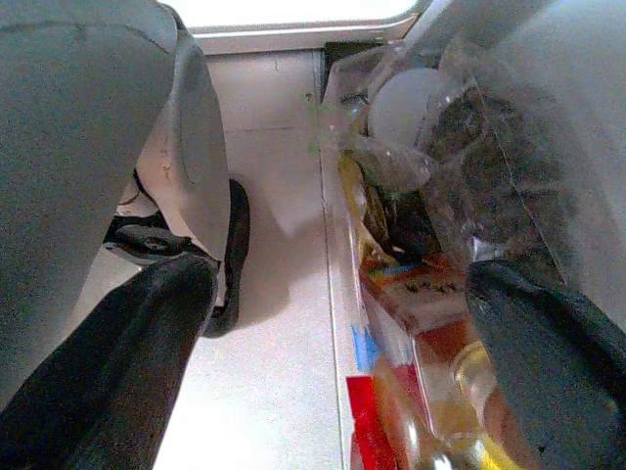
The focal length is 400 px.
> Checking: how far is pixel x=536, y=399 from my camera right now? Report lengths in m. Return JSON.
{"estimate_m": 0.076}
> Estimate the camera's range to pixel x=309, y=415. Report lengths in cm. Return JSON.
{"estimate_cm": 55.6}
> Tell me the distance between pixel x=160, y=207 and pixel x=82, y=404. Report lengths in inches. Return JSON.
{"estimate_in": 6.8}
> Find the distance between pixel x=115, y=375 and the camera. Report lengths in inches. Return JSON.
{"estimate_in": 2.4}
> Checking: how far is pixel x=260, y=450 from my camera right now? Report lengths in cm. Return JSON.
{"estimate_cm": 55.2}
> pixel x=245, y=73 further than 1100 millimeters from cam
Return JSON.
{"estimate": false}
